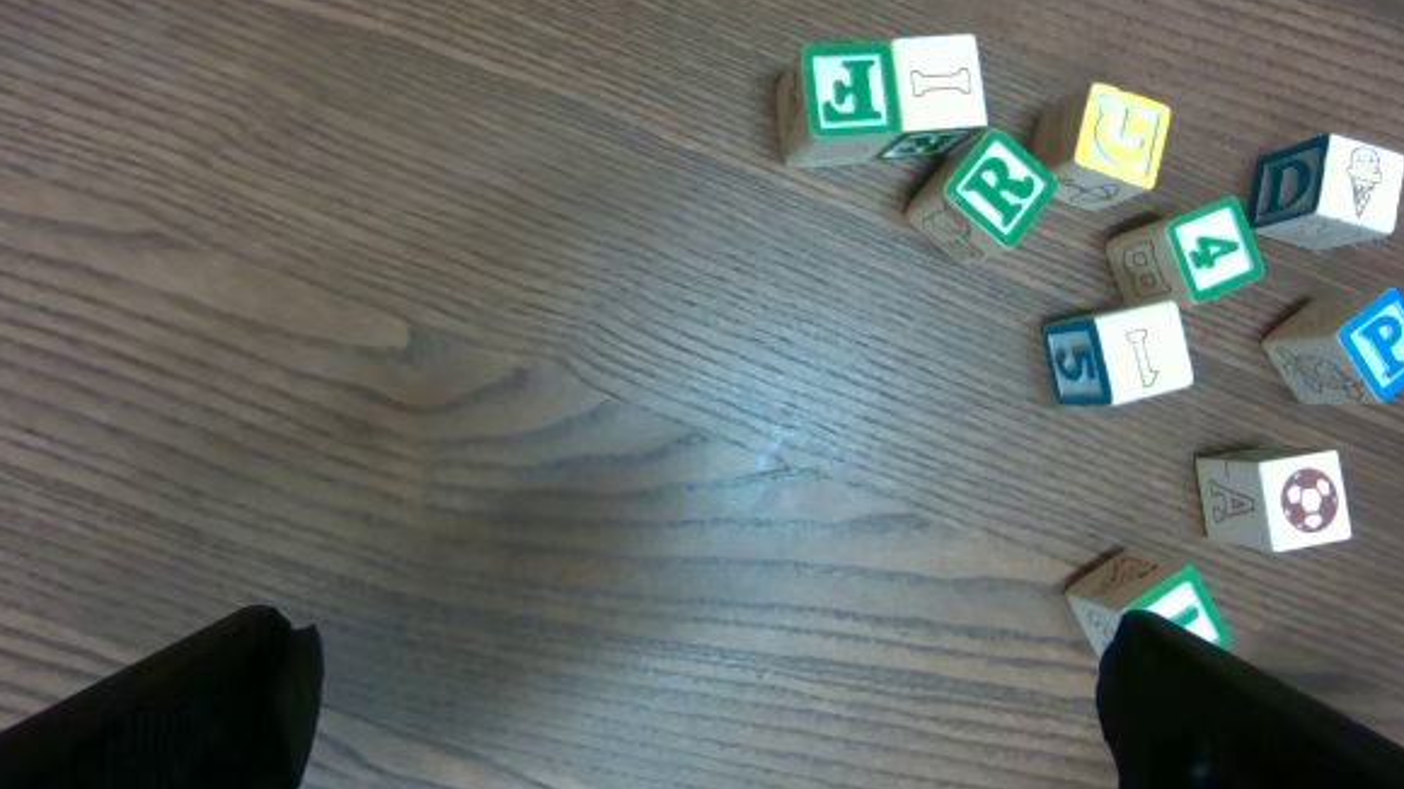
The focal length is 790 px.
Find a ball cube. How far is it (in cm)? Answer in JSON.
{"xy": [1272, 492], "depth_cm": 25.8}
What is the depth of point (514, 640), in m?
0.254
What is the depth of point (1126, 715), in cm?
8.4
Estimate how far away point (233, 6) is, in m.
0.252
